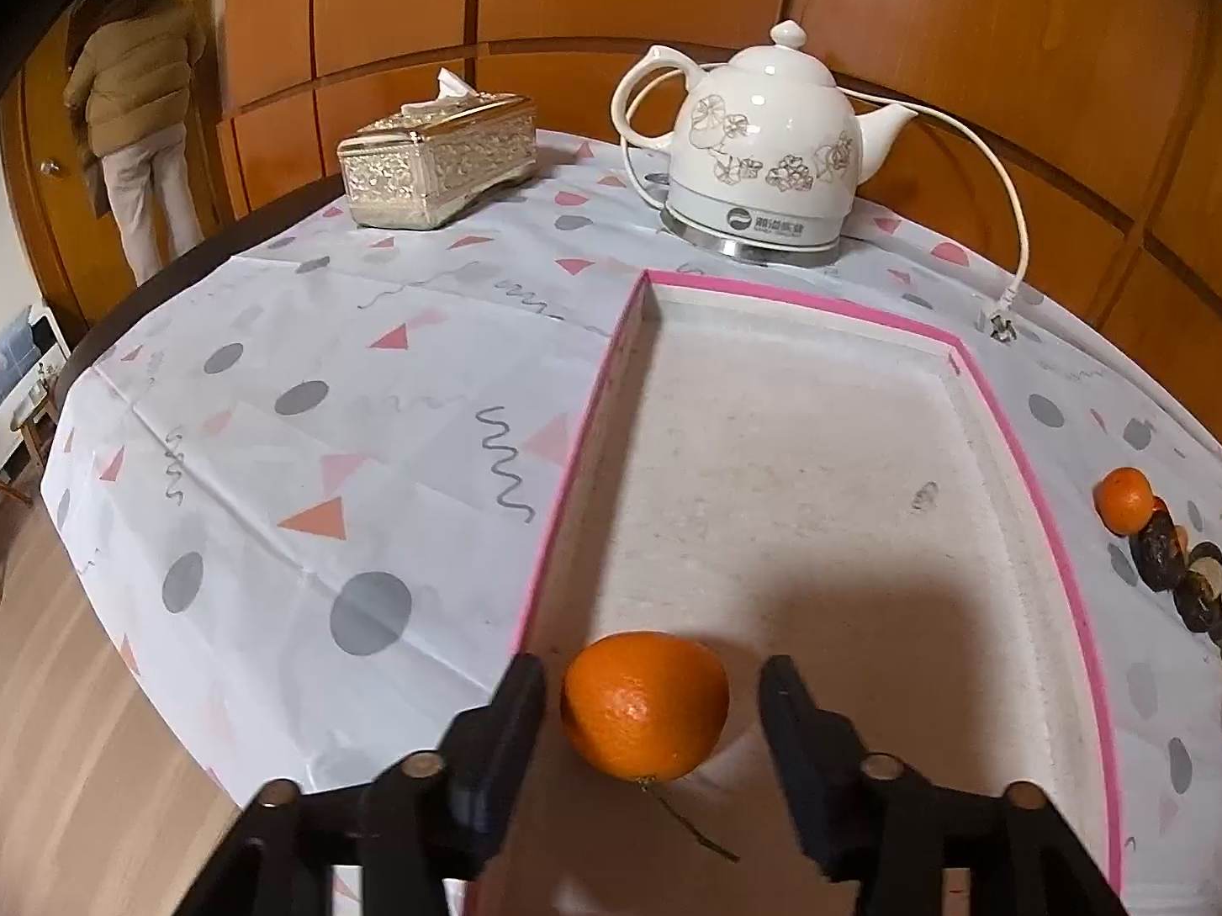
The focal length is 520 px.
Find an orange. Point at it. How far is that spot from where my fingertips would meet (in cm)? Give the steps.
Where the fingertips would meet: at (647, 663), depth ≈ 13.1 cm
Orange: at (642, 699), depth ≈ 10.6 cm
Ahead = object depth - fingertip depth = 10.6 - 13.1 = -2.5 cm
Right of the fingertips ≈ -0.1 cm
Down from the fingertips ≈ 0.2 cm
Distance = √(ahead² + right² + down²) = √((-2.5)² + (-0.1)² + 0.2²) = 2.5 cm
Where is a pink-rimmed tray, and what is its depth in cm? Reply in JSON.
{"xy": [810, 479], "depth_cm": 20.2}
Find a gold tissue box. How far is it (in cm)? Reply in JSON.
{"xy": [412, 167], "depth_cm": 30.3}
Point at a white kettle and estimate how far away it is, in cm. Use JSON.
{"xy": [772, 152], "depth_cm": 26.9}
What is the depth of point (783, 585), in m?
0.17
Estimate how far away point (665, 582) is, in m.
0.17
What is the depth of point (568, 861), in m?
0.11
